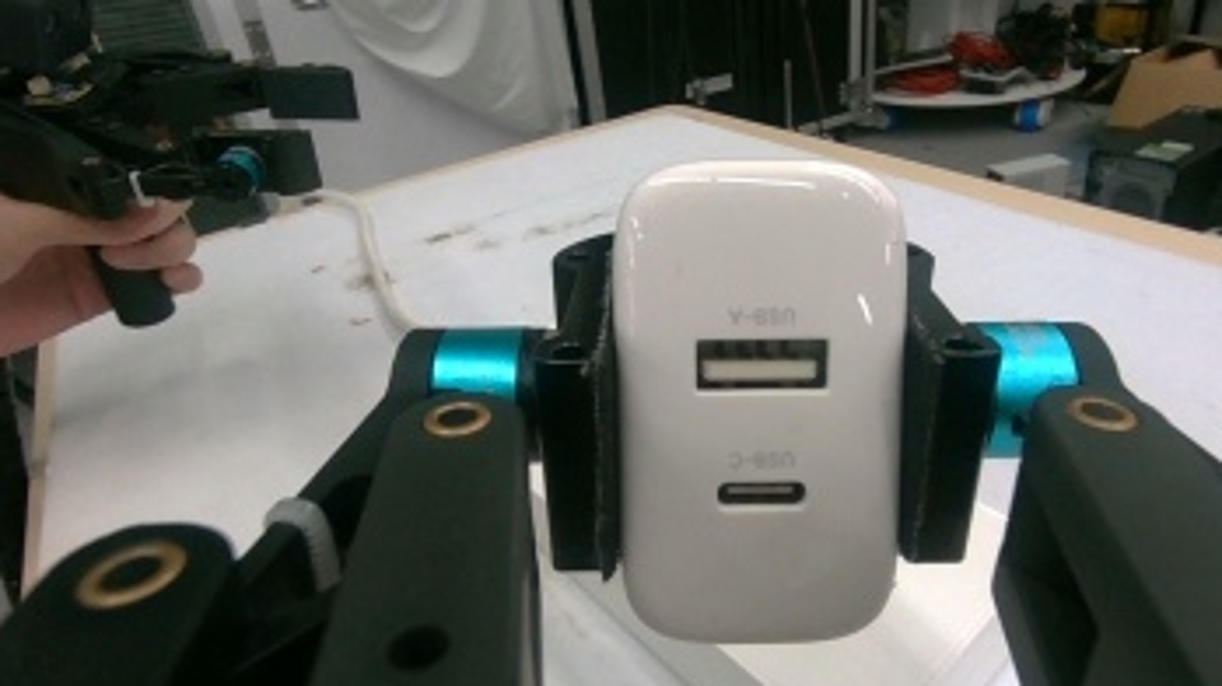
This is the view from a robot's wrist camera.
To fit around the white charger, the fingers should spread 3.4 centimetres.
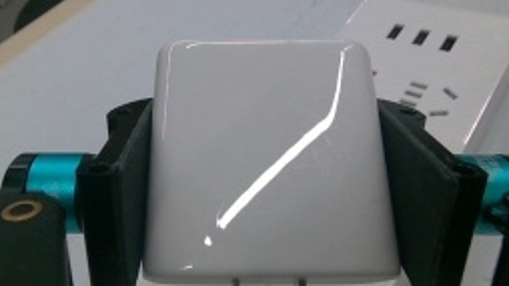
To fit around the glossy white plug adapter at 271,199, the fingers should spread 4.8 centimetres.
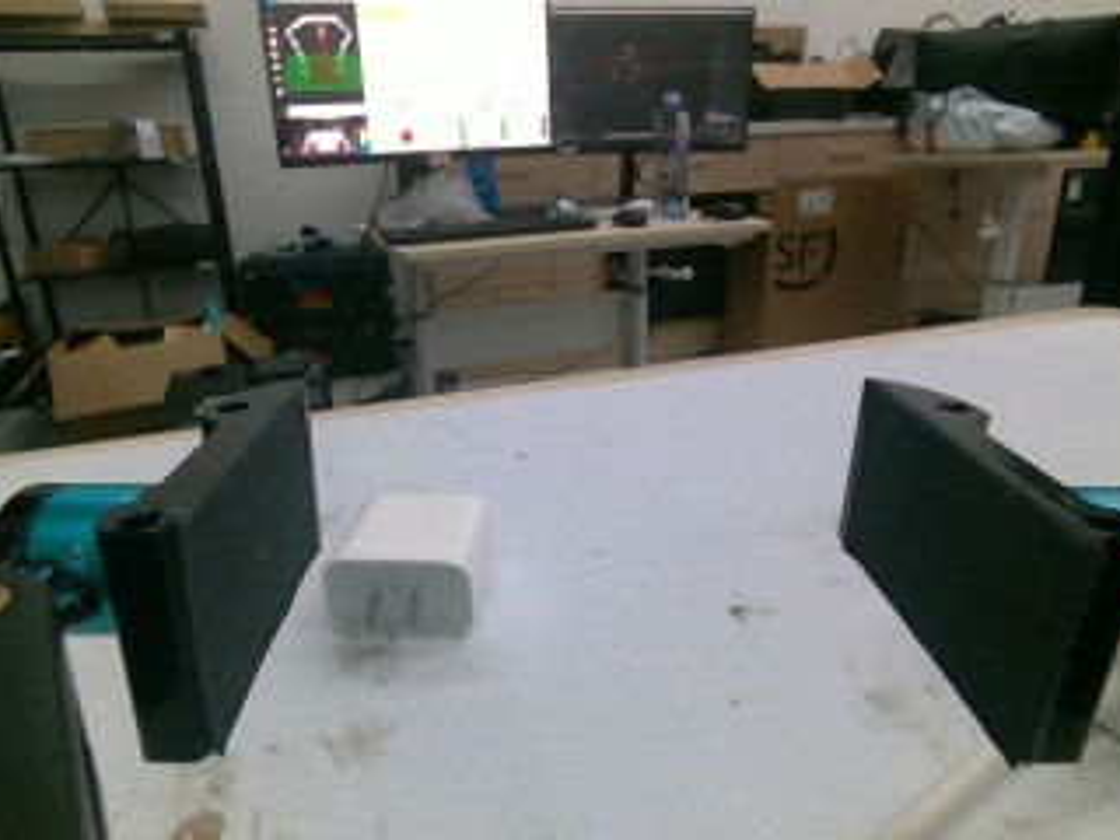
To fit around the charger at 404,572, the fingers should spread 4.8 centimetres.
